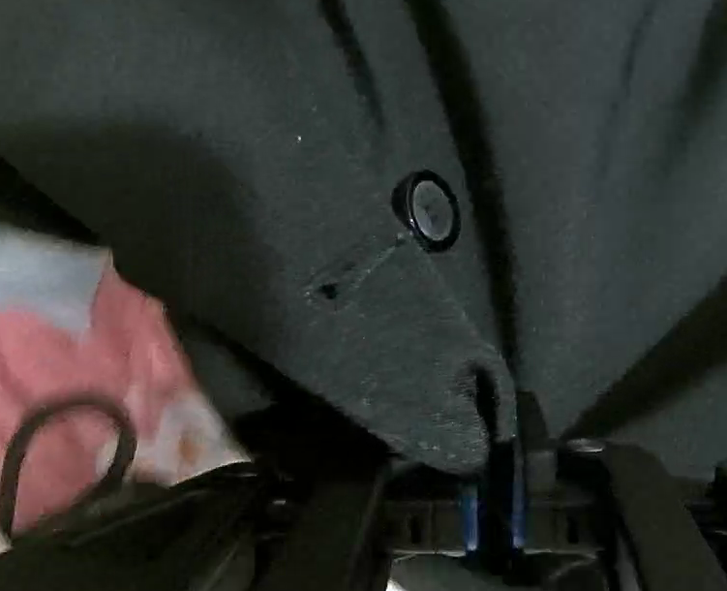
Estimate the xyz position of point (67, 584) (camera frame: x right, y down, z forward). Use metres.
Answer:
(-0.031, 0.030, 0.065)

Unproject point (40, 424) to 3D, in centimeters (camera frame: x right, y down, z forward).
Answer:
(-7.9, 3.1, 16.0)

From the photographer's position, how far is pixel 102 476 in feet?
0.514

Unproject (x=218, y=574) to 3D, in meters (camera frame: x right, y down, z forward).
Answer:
(-0.016, 0.029, 0.071)

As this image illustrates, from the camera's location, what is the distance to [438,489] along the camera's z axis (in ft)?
0.318

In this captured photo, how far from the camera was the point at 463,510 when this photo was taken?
0.092 meters

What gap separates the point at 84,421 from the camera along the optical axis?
0.526ft

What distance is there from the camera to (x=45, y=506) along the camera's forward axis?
154 mm

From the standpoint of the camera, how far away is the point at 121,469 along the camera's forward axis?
15.7 centimetres

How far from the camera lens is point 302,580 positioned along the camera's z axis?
0.218ft

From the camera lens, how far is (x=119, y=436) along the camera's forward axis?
160 millimetres

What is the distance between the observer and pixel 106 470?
0.515 ft
